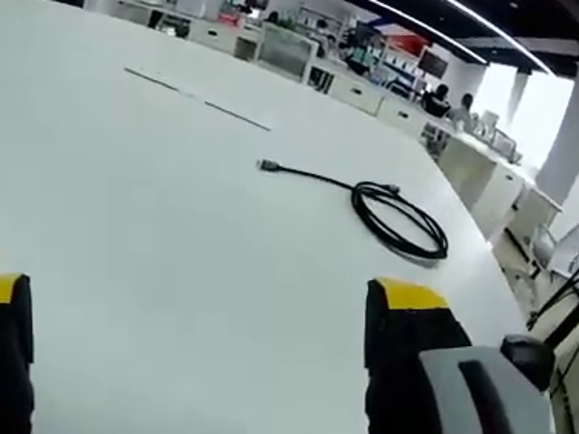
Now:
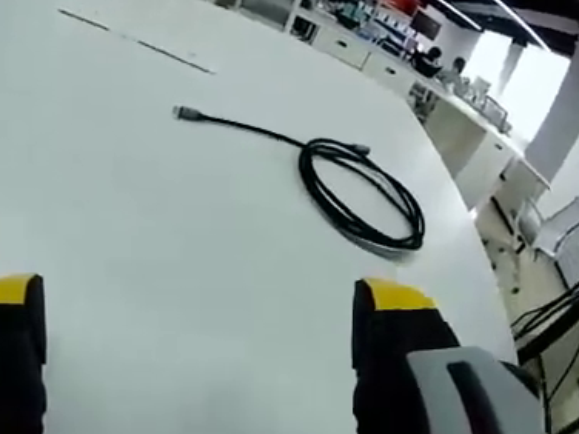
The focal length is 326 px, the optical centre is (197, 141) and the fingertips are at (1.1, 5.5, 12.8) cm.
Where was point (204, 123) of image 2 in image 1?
[278, 174]
